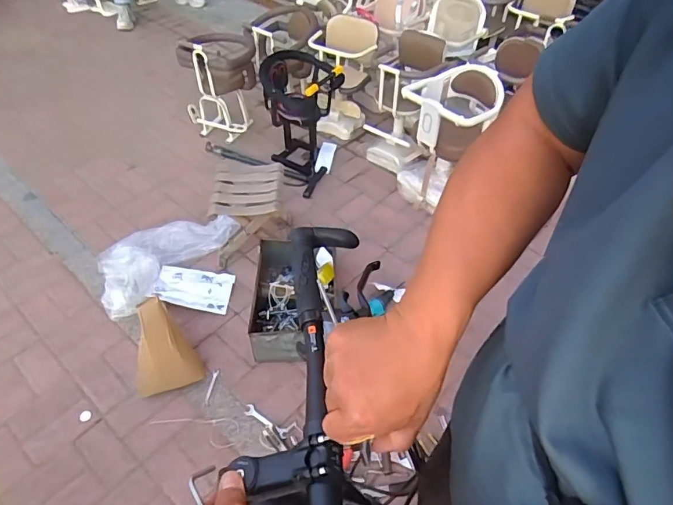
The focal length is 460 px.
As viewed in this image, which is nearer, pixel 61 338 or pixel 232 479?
pixel 232 479

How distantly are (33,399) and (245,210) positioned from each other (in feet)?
2.83

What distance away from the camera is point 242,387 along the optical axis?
1.42m

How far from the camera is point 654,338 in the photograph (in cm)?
23.8

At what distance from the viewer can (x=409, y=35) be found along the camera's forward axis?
6.344 ft

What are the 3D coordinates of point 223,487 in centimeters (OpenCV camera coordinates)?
(-10.1, 21.1, 41.6)

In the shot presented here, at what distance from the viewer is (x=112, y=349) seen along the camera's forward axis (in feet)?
4.94

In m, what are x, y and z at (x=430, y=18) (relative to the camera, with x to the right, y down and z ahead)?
(0.430, -1.064, 2.094)

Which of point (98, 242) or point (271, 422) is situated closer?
point (271, 422)

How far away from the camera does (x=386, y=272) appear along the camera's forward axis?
1694mm

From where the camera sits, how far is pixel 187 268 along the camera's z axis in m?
1.70

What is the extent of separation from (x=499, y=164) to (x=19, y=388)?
62.78 inches

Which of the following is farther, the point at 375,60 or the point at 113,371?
the point at 375,60

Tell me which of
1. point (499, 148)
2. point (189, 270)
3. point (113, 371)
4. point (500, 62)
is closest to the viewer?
point (499, 148)

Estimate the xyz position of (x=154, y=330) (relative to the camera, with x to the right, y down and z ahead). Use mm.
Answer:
(-537, 230, 1366)

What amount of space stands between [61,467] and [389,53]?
195.0 centimetres

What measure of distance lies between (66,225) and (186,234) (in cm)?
47.0

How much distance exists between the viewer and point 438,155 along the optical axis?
175.6 centimetres

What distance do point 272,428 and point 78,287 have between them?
91.4 centimetres

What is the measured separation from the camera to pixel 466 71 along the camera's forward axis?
5.666ft

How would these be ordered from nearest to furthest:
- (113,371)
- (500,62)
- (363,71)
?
1. (113,371)
2. (500,62)
3. (363,71)

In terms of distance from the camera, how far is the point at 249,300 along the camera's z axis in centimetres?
165.1

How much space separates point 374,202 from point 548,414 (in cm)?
173.2
